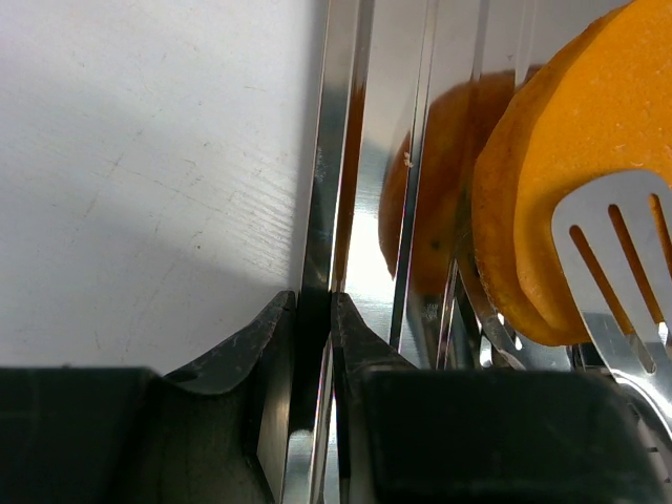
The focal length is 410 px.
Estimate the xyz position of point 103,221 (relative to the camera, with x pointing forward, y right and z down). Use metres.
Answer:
(0.129, -0.071, -0.011)

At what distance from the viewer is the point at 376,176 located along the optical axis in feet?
0.495

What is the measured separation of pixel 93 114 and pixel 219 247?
5.5 cm

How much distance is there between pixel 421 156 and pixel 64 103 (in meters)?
0.119

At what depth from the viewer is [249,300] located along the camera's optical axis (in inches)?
5.67

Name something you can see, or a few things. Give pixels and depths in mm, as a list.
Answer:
- tray (338, 105): 144 mm

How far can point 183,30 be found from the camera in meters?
0.128

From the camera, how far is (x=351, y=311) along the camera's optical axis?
122 mm

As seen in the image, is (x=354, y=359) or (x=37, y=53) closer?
(x=354, y=359)

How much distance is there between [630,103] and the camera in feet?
0.390

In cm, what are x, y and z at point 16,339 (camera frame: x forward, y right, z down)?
(12.6, -9.6, 2.6)

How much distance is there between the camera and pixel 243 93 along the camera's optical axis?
0.444 ft

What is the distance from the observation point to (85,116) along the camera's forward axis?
124 mm

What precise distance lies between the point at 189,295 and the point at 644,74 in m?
0.154

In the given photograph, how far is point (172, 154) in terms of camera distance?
0.433 feet

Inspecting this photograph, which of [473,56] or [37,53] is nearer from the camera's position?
[37,53]

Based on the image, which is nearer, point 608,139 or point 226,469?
point 226,469

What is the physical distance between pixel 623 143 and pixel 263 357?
119 mm
